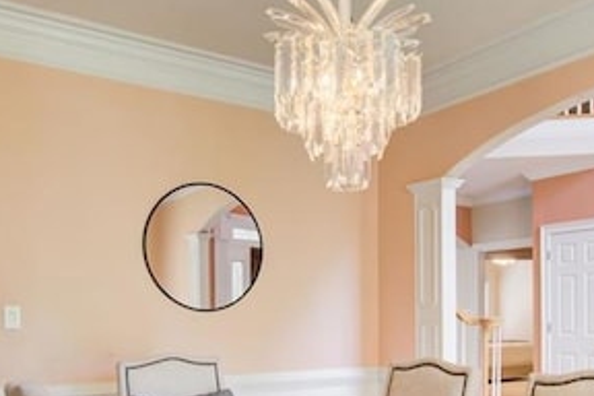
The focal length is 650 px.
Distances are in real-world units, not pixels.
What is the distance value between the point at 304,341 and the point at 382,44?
7.80 ft

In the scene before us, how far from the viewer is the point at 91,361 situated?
134 inches

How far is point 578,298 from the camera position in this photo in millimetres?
5918

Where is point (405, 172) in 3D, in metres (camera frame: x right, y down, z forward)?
(0.72, -0.16, 4.30)

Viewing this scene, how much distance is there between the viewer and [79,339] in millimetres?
3386

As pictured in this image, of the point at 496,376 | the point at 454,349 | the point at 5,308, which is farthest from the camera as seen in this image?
the point at 496,376

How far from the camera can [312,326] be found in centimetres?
411

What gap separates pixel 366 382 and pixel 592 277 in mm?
2816

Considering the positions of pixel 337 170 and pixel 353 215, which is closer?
pixel 337 170

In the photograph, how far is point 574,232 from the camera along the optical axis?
19.9 feet

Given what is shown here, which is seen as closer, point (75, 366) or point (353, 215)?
point (75, 366)

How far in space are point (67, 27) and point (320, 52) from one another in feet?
6.13

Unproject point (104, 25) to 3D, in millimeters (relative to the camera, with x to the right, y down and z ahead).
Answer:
(-967, -850, 3533)

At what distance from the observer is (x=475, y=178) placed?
6860 millimetres

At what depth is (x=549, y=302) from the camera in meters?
6.13

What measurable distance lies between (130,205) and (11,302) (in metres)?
0.79

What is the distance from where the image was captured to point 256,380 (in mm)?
3816

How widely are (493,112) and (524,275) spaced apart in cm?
887

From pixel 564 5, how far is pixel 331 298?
2.16 meters

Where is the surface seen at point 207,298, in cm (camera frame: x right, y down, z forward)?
(-52, 59, 378)

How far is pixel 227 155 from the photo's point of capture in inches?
158

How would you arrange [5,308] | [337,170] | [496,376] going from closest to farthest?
[337,170], [5,308], [496,376]

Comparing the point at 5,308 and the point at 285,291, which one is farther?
the point at 285,291
